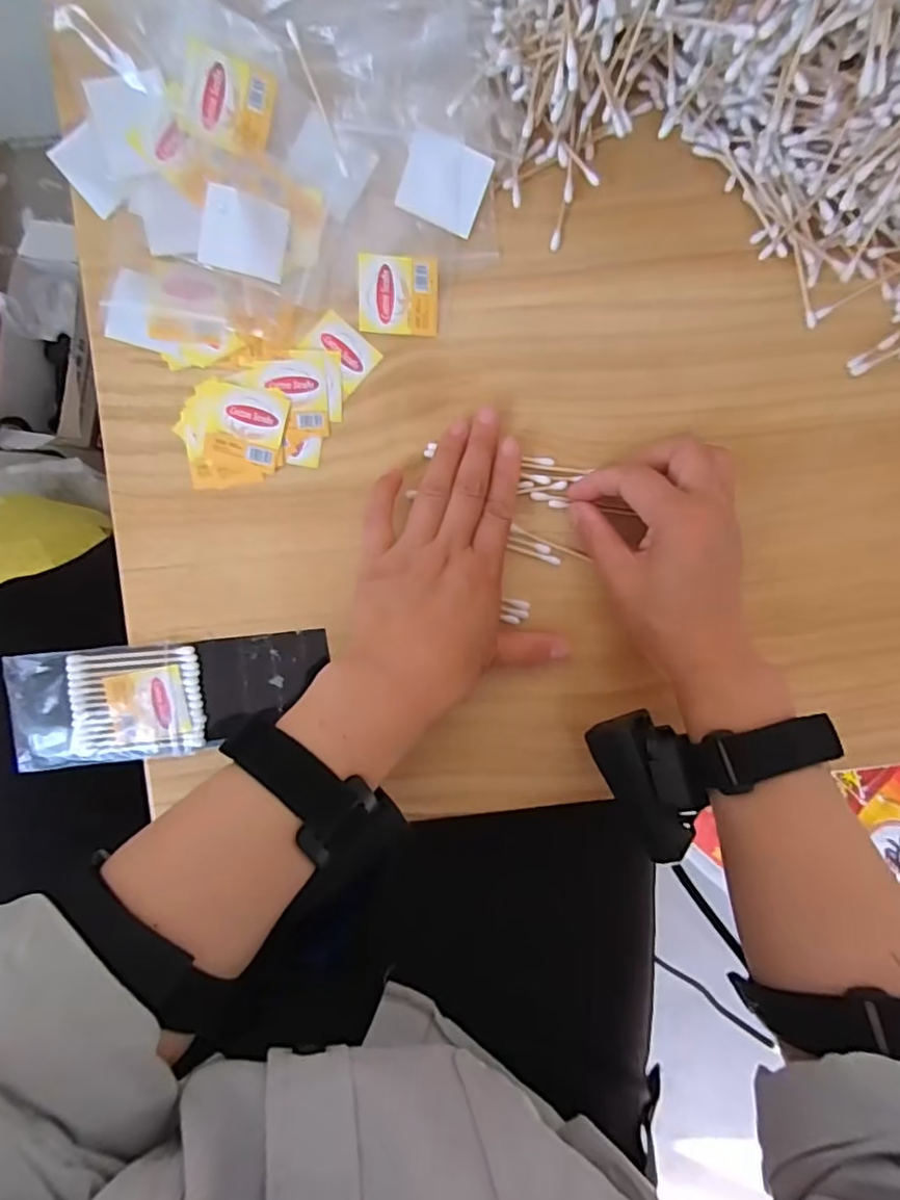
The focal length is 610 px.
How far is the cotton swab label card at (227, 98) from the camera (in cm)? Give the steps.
Opposite edges: (234, 55), (218, 147)
Physical span ≈ 4.8 cm
Apparent span = √((234 − 218)² + (147 − 55)²) = 93 px
Depth = focal length × physical span ÷ apparent span = 610 × 4.8 ÷ 93 = 31.5 cm
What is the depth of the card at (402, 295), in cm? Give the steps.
Opposite edges: (397, 256), (397, 336)
Physical span ≈ 4.4 cm
Apparent span = 336 − 256 = 80 px
Depth = focal length × physical span ÷ apparent span = 610 × 4.4 ÷ 80 = 33.5 cm
